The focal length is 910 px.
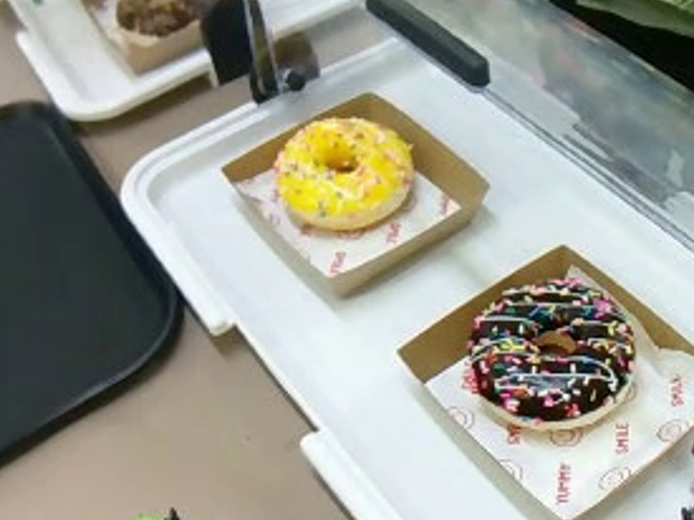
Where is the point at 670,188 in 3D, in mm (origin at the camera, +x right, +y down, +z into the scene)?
(133, -30, 360)

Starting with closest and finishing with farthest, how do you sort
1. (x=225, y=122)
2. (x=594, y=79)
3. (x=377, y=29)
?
(x=594, y=79), (x=225, y=122), (x=377, y=29)

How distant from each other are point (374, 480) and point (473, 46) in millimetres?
236

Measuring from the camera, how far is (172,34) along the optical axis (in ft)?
2.59

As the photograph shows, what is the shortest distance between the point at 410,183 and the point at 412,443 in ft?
0.63

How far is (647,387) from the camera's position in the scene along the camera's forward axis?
0.49 meters

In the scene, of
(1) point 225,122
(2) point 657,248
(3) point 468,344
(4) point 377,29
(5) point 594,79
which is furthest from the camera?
(4) point 377,29

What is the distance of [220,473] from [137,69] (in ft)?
1.33

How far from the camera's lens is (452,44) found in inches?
16.31

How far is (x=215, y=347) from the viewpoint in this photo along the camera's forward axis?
1.889ft

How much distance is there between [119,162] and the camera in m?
0.71

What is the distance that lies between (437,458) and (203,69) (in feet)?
1.34

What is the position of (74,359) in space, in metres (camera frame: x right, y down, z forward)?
(-0.180, 0.065, 0.583)

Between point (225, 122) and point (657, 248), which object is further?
point (225, 122)

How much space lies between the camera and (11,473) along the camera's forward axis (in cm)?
53.2

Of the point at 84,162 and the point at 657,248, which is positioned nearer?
the point at 657,248

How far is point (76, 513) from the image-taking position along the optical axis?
0.51 m

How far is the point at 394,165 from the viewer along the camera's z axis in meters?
0.61

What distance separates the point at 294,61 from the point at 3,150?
26.6cm

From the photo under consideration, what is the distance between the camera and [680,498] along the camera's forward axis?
17.78 inches

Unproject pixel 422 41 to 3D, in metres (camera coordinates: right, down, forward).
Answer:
(0.035, -0.104, 0.428)

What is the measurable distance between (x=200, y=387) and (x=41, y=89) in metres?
0.38

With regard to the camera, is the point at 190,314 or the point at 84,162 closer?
the point at 190,314
